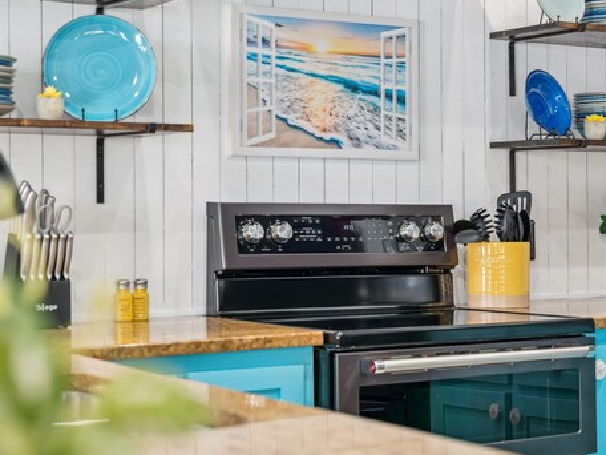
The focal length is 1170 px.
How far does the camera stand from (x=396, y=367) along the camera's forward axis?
2783mm

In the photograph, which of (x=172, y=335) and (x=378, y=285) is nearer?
(x=172, y=335)

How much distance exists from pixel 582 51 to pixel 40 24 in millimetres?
1898

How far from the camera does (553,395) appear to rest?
3075 mm

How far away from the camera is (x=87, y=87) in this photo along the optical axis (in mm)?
3068

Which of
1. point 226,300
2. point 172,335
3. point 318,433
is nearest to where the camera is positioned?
point 318,433

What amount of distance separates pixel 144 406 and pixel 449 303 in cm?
334

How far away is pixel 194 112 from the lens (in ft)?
10.8

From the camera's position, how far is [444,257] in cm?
358

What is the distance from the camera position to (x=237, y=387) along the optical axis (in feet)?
8.91

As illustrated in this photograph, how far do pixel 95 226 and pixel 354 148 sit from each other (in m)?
0.84

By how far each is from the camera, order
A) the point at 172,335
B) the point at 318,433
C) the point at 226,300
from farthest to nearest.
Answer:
the point at 226,300 > the point at 172,335 > the point at 318,433

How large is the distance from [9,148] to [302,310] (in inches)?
36.8

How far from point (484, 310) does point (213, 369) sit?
1.06 metres

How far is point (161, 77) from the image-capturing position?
3.26 meters

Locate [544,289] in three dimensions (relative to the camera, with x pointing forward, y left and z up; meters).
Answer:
(3.91, -0.81, -0.21)

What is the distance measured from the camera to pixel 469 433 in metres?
2.90

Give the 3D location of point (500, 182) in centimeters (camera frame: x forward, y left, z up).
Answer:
(383, -65, 15)

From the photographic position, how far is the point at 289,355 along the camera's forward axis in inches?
110

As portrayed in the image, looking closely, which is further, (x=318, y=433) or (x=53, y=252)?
(x=53, y=252)

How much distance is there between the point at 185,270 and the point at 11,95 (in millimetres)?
730

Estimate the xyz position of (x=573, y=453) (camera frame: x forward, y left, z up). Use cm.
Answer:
(308, -72, -60)

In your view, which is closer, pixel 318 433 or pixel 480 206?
pixel 318 433
